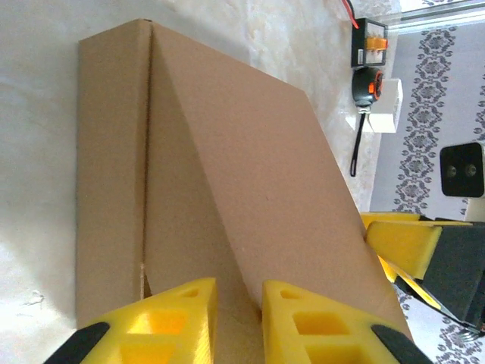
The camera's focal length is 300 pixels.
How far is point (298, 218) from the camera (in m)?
0.14
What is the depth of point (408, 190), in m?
0.70
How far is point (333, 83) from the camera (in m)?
0.41
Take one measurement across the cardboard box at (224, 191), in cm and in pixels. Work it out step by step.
Physical size ≈ 16.5 cm
Endpoints: (78, 190), (348, 193)
Size in the image = √((348 - 78)² + (193 - 190)²) = 270 px
